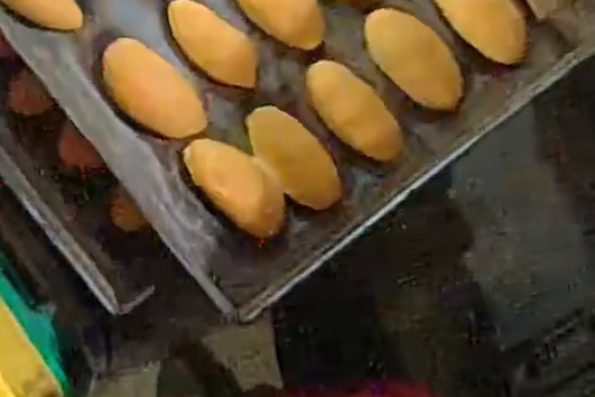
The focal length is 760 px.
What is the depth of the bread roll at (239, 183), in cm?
58.4
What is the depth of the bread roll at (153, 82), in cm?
58.4
